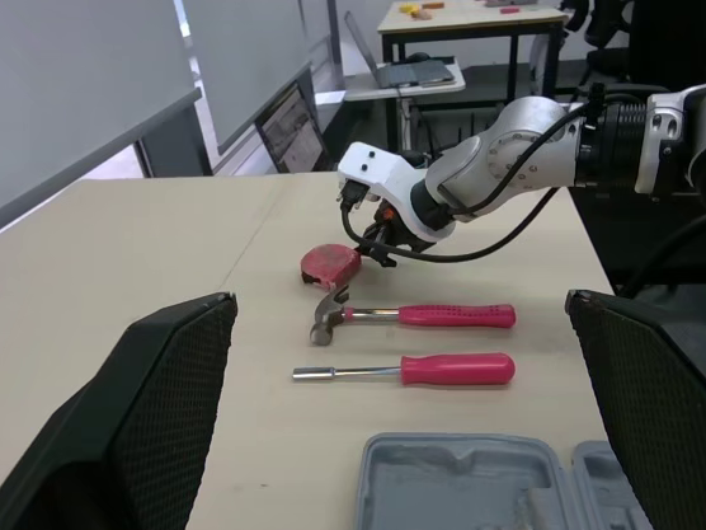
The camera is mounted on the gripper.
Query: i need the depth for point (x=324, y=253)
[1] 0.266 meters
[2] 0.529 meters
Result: [2] 0.529 meters
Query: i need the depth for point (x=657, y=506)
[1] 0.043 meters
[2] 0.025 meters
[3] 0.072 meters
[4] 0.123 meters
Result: [3] 0.072 meters
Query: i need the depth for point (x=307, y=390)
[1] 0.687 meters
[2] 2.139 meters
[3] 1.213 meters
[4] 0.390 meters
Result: [4] 0.390 meters
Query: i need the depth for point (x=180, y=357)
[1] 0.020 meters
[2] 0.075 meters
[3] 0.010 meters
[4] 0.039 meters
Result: [2] 0.075 meters
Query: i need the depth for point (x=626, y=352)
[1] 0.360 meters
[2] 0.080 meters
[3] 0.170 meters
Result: [2] 0.080 meters
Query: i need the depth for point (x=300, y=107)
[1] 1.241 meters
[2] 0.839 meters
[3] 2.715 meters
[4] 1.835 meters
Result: [1] 1.241 meters
